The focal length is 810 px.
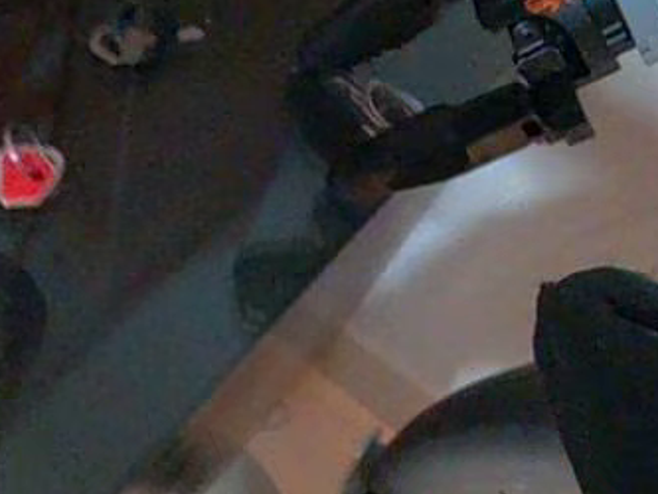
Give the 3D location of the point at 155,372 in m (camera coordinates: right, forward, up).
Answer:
(-0.057, 0.255, -0.041)

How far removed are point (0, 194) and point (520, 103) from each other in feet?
0.568

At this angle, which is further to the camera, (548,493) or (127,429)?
(548,493)

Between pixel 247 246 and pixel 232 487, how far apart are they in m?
0.565

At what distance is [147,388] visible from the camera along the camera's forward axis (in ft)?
0.825

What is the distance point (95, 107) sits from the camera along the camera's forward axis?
0.972 ft

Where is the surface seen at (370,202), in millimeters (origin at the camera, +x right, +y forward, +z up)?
(15, 313, 17)

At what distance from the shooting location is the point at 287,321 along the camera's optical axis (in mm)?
293

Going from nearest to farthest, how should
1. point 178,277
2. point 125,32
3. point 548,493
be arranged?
point 178,277
point 125,32
point 548,493

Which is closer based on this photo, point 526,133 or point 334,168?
point 526,133

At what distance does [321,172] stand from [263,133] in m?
0.028

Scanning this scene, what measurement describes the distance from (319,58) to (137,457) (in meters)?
0.180

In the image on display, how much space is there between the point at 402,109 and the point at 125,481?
0.608 ft

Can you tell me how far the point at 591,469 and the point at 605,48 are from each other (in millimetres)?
187

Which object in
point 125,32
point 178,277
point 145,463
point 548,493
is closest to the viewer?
point 145,463

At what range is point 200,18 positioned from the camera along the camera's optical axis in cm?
33.8

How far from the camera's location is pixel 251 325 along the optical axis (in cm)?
27.5

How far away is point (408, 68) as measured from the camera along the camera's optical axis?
35.0 cm

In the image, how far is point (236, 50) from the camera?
1.095ft

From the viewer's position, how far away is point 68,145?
0.283 metres

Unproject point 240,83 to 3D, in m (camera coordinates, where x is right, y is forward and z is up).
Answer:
(-0.037, 0.324, 0.066)

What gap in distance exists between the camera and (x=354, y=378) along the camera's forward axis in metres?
0.889

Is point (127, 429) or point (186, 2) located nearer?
point (127, 429)
